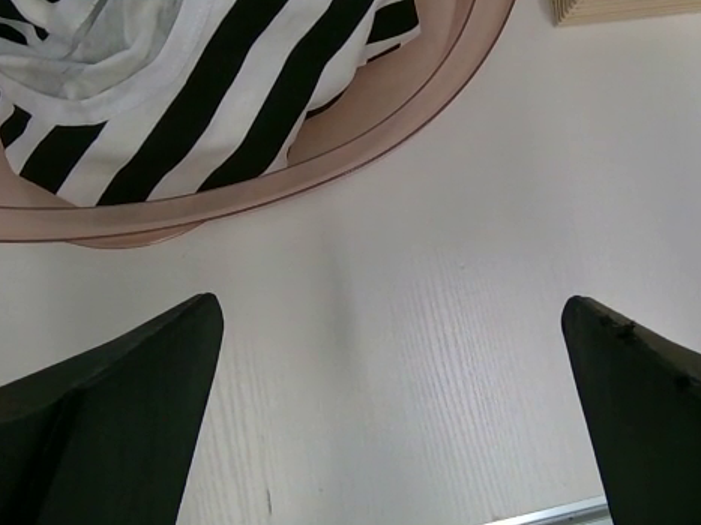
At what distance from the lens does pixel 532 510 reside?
0.367 metres

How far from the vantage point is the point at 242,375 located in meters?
0.369

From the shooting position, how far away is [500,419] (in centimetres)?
37.1

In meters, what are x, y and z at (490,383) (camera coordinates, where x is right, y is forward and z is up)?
(0.090, 0.372, -0.077)

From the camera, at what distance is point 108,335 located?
370 millimetres

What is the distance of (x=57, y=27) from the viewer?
263mm

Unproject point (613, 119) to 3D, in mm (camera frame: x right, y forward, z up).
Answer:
(184, 389, 100)

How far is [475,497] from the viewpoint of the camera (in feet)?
1.203

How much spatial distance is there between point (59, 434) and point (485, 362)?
0.319 m

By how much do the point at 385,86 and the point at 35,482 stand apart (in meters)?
0.314

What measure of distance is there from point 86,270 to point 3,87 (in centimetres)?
11.3

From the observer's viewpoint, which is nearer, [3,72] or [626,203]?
[3,72]

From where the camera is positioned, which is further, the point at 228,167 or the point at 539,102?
the point at 539,102

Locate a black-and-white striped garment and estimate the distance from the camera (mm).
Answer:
(177, 35), 270 mm

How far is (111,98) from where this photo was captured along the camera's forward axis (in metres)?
0.284

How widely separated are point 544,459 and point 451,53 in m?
0.257

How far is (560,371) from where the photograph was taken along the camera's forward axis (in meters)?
0.374

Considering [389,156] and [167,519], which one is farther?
[389,156]
